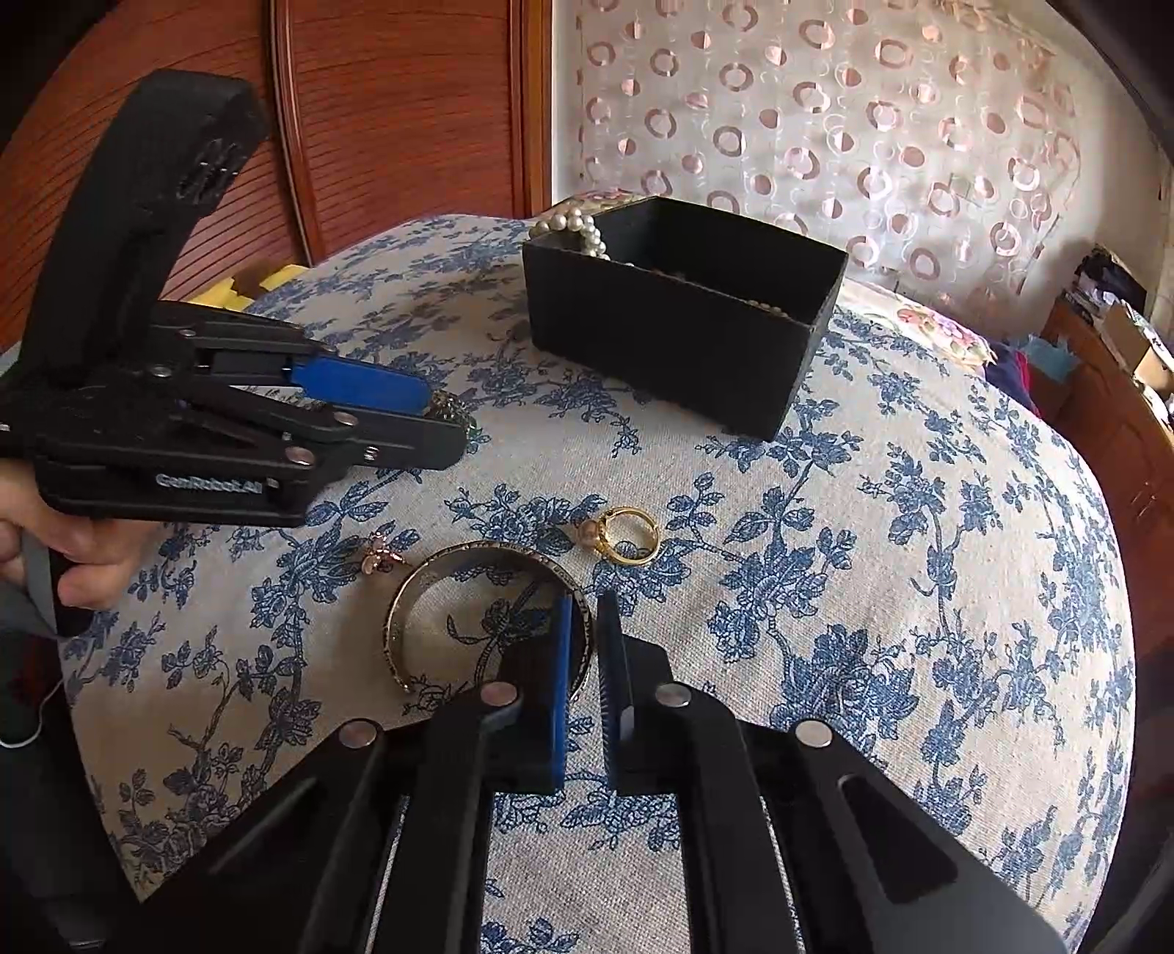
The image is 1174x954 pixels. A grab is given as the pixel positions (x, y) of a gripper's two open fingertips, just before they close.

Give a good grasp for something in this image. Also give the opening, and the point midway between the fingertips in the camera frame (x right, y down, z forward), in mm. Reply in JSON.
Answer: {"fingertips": [[430, 535], [465, 598]], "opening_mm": 28, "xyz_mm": [-44, 22, 139]}

